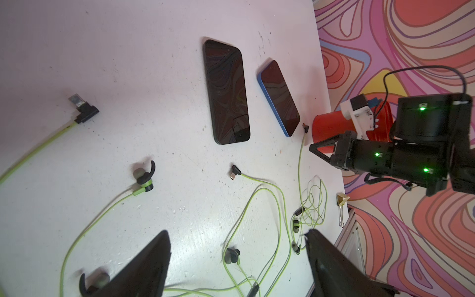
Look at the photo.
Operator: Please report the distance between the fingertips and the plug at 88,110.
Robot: Approximately 17.4 cm
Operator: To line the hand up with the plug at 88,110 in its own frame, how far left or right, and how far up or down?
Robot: 14.1 cm to the left, then 4.5 cm up
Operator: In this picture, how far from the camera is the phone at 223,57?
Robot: Approximately 26.5 cm
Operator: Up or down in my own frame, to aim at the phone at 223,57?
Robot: Up
